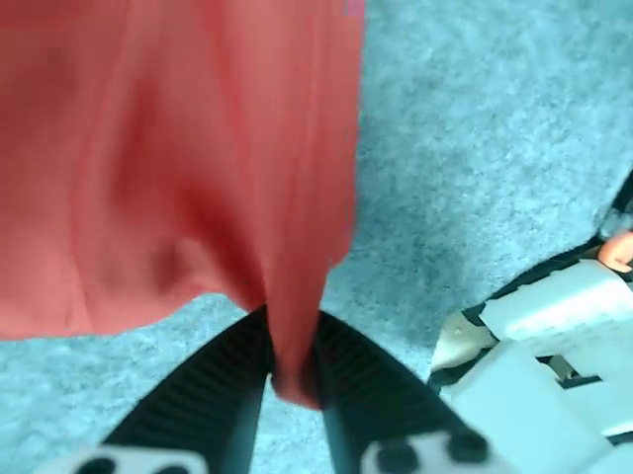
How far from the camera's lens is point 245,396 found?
94mm

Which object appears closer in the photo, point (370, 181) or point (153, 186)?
point (153, 186)

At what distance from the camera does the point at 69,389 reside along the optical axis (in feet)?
0.538

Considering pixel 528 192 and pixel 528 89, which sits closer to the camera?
pixel 528 89

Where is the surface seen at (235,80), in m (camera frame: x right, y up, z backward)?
(-0.020, 0.040, -0.112)

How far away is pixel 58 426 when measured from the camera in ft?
0.565

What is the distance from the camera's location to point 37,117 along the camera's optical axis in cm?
10.8

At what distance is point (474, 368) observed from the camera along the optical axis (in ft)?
0.618

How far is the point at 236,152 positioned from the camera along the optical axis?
121mm

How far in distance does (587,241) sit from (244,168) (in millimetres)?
155

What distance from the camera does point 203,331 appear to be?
6.50 inches

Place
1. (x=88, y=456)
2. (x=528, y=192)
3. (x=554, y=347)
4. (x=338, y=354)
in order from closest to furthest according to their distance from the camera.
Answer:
(x=88, y=456), (x=338, y=354), (x=528, y=192), (x=554, y=347)

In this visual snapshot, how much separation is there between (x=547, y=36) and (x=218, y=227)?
11.6cm

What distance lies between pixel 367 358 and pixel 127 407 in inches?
4.66

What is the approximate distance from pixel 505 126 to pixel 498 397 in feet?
0.335

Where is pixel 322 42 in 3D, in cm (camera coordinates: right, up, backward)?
(0.2, 4.9, -11.2)

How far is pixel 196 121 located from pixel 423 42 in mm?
68

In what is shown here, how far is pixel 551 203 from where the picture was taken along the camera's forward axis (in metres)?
0.176

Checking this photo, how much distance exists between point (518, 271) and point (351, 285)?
7.6 centimetres

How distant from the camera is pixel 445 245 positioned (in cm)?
17.4

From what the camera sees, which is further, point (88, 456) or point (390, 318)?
point (390, 318)

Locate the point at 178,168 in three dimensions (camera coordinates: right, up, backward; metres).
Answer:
(-0.037, 0.019, -0.122)

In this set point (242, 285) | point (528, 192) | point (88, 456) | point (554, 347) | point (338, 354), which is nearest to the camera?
point (88, 456)
